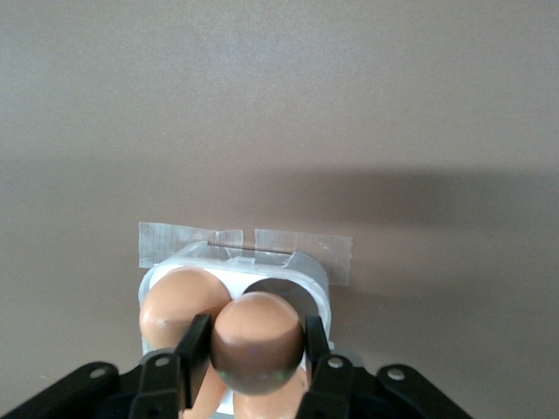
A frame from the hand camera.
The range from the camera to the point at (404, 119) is 6.8 in.
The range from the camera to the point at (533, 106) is 6.4 in.
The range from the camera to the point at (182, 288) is 6.4 in.
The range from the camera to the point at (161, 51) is 7.3 in.
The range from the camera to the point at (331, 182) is 7.3 in.
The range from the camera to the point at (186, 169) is 7.8 in.
